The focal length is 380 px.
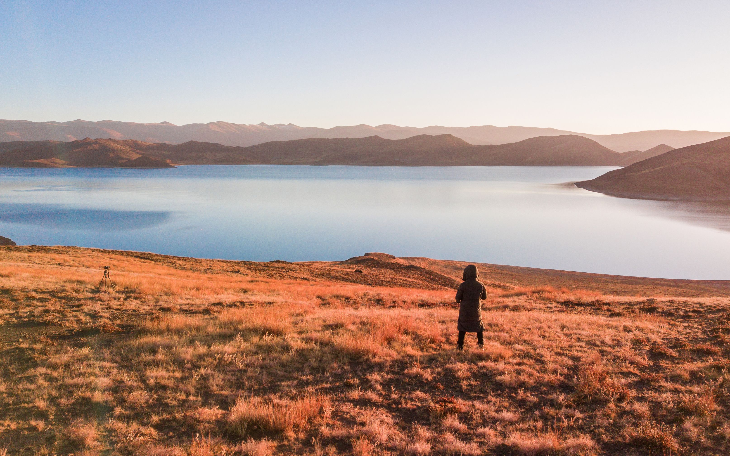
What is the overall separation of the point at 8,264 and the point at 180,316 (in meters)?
11.2

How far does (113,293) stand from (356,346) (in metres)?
8.15

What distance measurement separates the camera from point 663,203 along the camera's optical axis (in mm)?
66438

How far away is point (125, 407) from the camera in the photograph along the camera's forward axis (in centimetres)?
452

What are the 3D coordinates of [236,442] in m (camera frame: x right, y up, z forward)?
(-1.31, -2.19, 3.92)

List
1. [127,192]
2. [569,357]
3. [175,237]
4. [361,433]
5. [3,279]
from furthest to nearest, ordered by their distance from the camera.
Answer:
[127,192] → [175,237] → [3,279] → [569,357] → [361,433]

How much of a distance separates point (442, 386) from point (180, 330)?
5.25 meters

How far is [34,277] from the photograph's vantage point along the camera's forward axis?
1184 cm

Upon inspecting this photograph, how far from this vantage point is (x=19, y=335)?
22.9 feet

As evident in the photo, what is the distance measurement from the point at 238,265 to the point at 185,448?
65.2 feet

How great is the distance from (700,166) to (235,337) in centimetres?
10037

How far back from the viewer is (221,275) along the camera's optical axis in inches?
763

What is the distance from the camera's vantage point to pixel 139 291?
11320 millimetres

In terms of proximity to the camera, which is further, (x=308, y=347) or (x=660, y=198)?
(x=660, y=198)

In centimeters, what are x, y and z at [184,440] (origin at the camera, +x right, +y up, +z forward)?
(-183, -215, 390)

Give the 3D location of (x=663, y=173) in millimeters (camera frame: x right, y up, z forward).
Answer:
(61916, 11245, 79750)

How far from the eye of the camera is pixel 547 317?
1017cm

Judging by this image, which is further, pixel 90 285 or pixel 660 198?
pixel 660 198

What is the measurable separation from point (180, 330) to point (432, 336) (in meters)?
4.98

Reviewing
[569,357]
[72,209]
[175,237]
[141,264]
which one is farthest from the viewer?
[72,209]

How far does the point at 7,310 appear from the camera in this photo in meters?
8.48

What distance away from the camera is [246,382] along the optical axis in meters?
5.34

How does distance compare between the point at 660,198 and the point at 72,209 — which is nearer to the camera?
the point at 72,209
